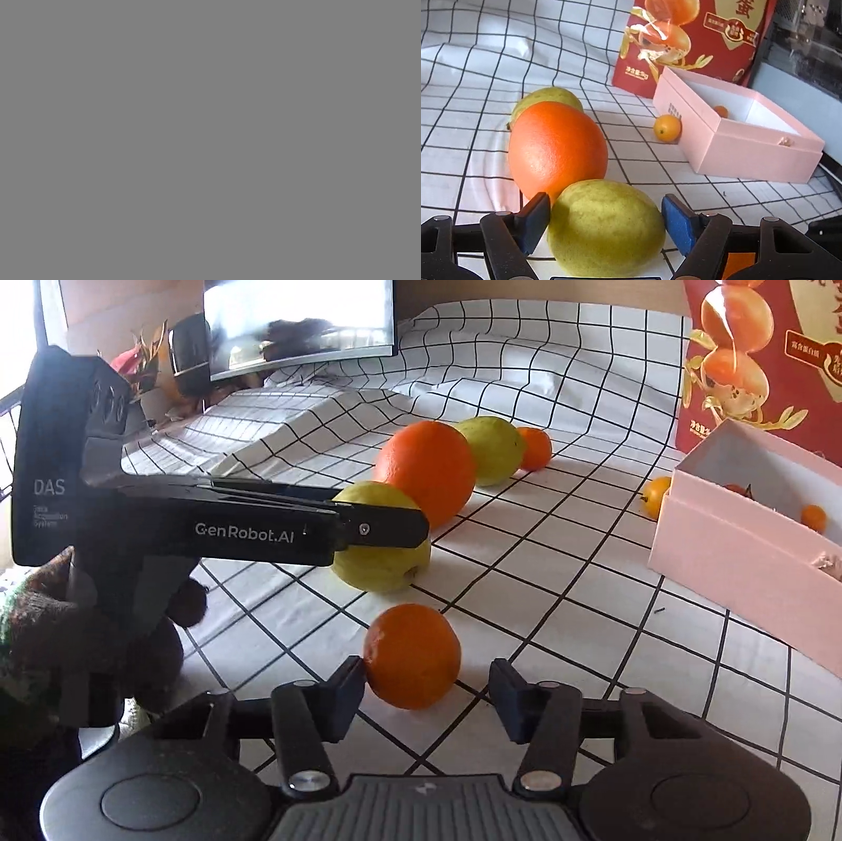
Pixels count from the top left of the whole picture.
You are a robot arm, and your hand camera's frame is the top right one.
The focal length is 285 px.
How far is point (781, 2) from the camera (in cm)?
45.0
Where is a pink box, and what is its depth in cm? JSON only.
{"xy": [755, 156], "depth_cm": 29.2}
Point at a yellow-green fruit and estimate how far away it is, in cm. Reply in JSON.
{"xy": [603, 231], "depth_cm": 12.0}
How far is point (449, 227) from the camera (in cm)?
8.4
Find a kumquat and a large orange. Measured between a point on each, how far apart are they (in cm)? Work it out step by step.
Kumquat: pixel (667, 128), depth ≈ 33.4 cm
Large orange: pixel (558, 148), depth ≈ 17.4 cm
Difference across the image ≈ 10.4 cm
Depth difference = 33.4 - 17.4 = 16.0 cm
Distance = √(difference across the image² + depth difference²) = √(10.4² + 16.0²) = 19.1 cm
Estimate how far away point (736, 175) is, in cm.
30.1
